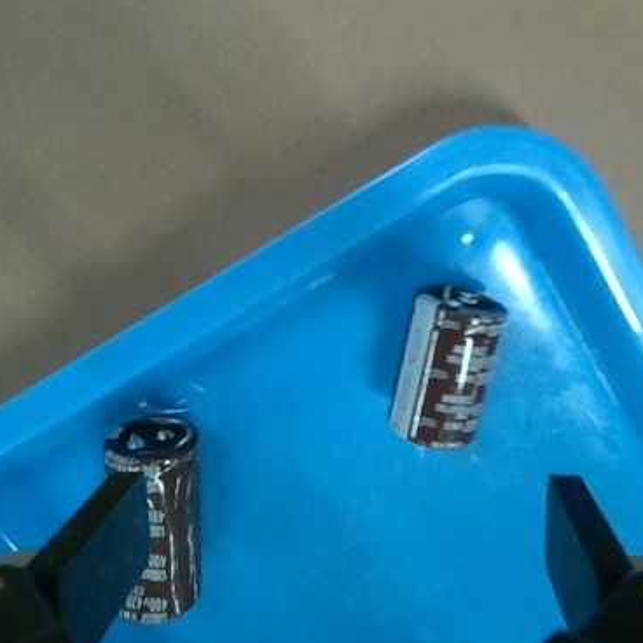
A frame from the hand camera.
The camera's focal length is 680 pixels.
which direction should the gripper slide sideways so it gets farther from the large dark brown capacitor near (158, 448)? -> Right.
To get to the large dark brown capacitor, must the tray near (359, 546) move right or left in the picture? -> Left.
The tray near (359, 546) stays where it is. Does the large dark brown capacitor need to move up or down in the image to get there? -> Down.
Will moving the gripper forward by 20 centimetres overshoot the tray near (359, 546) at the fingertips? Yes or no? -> Yes.
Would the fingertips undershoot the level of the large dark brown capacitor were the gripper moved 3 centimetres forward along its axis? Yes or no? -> Yes.
